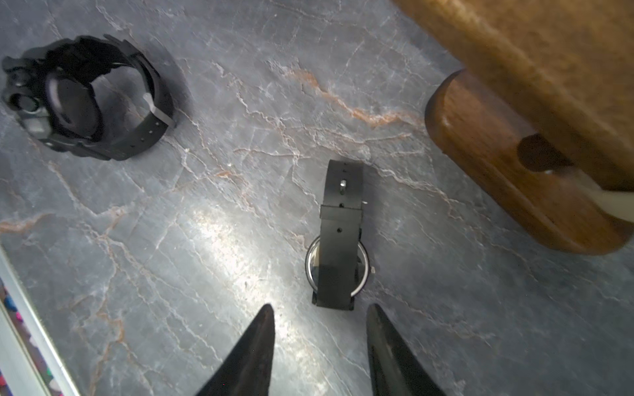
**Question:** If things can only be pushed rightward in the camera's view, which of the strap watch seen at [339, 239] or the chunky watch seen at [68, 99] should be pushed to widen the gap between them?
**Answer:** the strap watch

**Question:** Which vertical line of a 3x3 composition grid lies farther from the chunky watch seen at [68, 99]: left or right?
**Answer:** right

